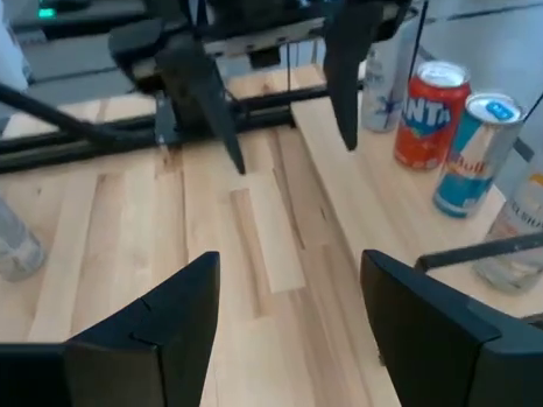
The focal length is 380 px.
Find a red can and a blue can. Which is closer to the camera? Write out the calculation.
Red can: pixel (439, 91), depth ≈ 40.2 cm
Blue can: pixel (491, 121), depth ≈ 33.7 cm
Depths: 33.7 < 40.2
Closer to the camera: blue can
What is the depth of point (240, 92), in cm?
72.7
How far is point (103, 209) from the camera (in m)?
0.549
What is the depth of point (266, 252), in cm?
47.6
